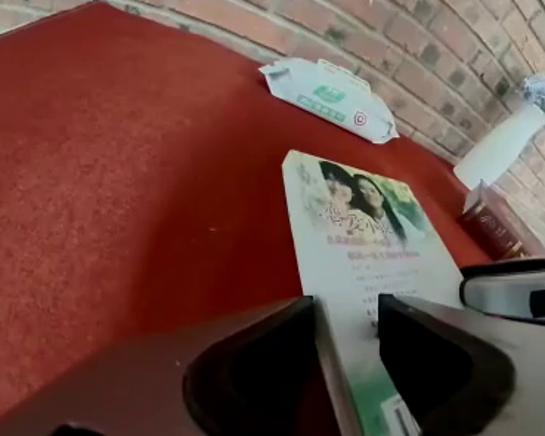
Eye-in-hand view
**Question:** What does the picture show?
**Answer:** A gripper's dark fingers are at a book on a red surface, with a white and green packet and a few other items near a brick wall.

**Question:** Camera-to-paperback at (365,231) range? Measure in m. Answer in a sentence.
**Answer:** In camera coordinates, the paperback at (365,231) has a depth of 0.135 meters.

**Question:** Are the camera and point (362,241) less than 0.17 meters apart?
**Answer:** yes

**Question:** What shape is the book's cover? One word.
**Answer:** Rectangular

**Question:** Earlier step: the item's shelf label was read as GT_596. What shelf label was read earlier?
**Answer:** The shelf label read earlier was GT_596.

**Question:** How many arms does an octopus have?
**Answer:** An octopus has eight arms.

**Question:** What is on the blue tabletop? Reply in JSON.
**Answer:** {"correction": "The surface is red, not blue", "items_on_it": ["book", "white and green packet"]}

